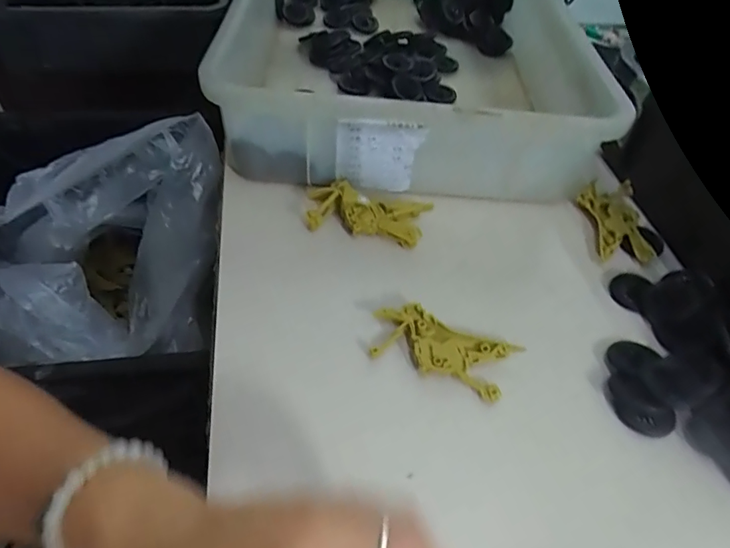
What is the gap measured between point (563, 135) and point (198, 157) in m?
0.33

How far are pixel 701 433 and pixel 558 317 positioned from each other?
4.65 inches

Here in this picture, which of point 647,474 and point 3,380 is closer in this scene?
point 3,380

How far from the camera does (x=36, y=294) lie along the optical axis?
49.0 cm

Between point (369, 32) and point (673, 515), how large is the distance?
0.64 m

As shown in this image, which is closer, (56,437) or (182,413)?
(56,437)

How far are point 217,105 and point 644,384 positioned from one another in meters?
0.38

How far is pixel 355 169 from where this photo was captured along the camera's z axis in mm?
425

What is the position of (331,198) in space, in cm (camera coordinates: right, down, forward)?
(-2.8, -6.5, 41.9)

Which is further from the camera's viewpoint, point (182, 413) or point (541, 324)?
point (182, 413)

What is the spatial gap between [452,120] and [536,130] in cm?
6.8

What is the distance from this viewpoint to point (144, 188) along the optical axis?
56.8 centimetres

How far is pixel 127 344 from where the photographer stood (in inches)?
20.75

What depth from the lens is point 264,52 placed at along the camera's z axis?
1.930 ft

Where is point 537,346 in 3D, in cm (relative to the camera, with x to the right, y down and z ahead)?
(12.8, 5.4, 36.2)

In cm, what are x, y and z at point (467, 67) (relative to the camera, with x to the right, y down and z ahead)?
(13.5, -27.2, 64.5)

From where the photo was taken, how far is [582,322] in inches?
15.22

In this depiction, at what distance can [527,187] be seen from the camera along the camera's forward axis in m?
0.44

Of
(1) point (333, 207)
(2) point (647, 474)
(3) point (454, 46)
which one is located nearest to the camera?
(2) point (647, 474)

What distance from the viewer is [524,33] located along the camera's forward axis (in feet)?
2.14

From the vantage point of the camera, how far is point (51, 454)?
0.27 meters

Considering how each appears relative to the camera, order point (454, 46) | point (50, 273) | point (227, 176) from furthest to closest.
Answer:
point (454, 46), point (50, 273), point (227, 176)

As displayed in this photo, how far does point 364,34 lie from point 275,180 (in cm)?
33.8
